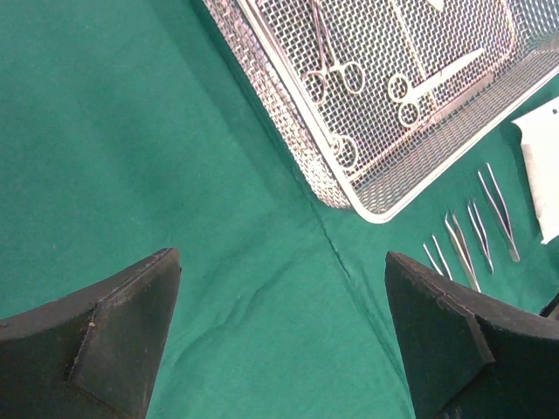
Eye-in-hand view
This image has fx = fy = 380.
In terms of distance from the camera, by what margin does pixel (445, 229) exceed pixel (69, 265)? ~14.6 cm
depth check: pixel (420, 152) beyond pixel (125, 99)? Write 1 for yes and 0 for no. 1
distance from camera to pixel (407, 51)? ~36.5 cm
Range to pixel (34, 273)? ~25.3 cm
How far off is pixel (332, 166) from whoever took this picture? ~26.3 cm
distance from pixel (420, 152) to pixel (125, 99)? ~26.0 cm
